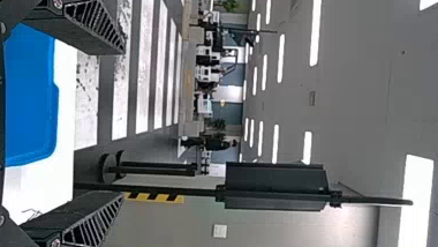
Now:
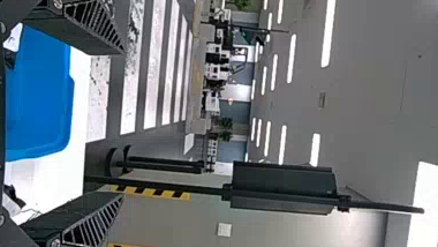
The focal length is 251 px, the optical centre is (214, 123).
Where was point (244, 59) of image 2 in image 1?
[235, 60]
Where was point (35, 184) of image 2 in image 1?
[22, 192]
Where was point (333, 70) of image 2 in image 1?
[322, 69]
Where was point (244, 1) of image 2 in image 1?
[233, 3]
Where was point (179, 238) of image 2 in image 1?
[175, 241]
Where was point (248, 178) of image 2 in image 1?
[241, 178]
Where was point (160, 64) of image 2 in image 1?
[150, 67]
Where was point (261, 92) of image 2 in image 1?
[252, 93]
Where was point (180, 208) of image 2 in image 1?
[174, 211]
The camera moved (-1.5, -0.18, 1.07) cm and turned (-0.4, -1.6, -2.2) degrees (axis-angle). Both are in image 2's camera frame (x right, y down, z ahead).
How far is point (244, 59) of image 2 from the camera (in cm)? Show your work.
Same point in image 1: (235, 60)
Lens distortion: small
Without the rotation = (235, 60) rotated by (0.4, 1.6, 2.2) degrees = (245, 59)
Shift in x = 245 − 244 = 1 px, too small to triangulate
Depth by eye ≈ 1126.8 cm
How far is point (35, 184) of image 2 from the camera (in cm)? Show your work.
Same point in image 1: (22, 192)
Lens distortion: small
Without the rotation = (22, 192) rotated by (0.4, 1.6, 2.2) degrees = (31, 182)
Shift in x = 31 − 35 = -4 px, too small to triangulate
Depth by eye ≈ 44.4 cm
